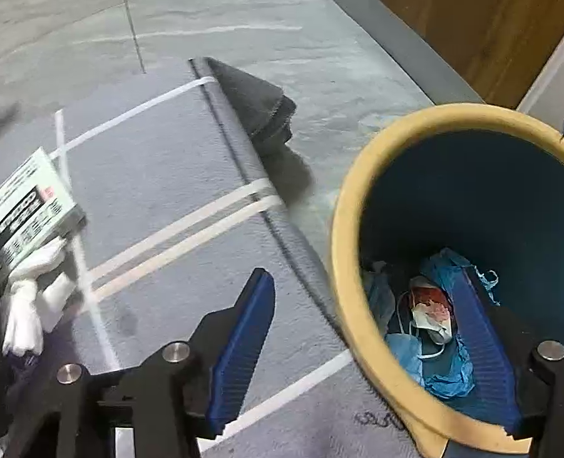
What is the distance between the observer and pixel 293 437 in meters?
0.196

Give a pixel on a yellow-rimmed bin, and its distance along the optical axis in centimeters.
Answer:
(347, 213), 22.0 centimeters

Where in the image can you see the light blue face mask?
(408, 355)

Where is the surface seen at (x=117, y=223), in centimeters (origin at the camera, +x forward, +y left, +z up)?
(25.4, 11.7, 0.1)

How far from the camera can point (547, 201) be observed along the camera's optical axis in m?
0.285

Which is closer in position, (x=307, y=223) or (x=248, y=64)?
(x=307, y=223)

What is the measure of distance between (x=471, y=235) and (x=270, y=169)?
29.3 cm

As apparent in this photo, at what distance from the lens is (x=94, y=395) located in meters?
0.073

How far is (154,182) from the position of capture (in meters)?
0.267

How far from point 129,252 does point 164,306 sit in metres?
0.045

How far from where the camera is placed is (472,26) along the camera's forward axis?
0.436 meters

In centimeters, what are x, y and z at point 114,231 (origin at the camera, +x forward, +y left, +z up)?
(25.1, 11.8, -0.4)

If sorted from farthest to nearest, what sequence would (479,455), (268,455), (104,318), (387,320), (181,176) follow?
(387,320)
(181,176)
(104,318)
(268,455)
(479,455)

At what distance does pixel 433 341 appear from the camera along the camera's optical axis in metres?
0.410

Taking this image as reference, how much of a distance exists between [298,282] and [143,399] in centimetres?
17.1

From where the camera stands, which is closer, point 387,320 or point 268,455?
point 268,455

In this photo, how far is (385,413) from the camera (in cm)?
19.8

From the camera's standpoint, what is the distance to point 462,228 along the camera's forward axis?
0.384m

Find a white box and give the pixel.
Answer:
(28, 207)

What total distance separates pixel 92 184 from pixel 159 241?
0.076m
